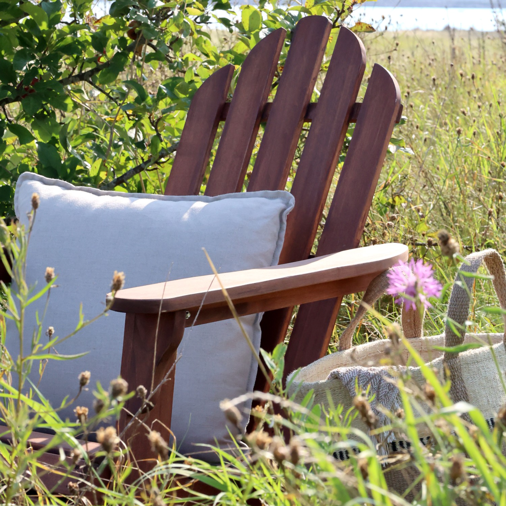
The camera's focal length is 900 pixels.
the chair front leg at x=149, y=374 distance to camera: 4.7 feet
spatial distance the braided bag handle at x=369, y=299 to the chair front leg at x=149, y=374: 1.6 feet
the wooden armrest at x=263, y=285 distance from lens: 5.0 feet
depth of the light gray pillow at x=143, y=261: 5.9 feet
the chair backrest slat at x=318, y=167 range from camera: 6.9 feet
